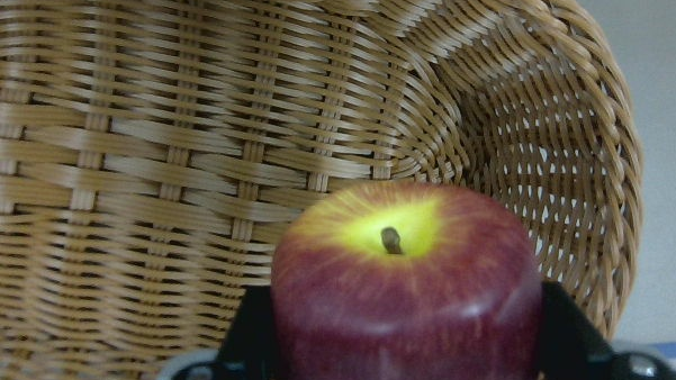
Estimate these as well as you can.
What is the distance that the fingertips are from the basket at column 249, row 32, in centimeters?
The fingertips are 13.1 centimeters from the basket.
What is the up/down distance the TCP must travel in the tool frame to align with the apple, in centimeters?
Moving 2.3 centimeters up aligns it.
Let me know the depth of the apple. [centimeters]
12.4 centimeters from the camera.
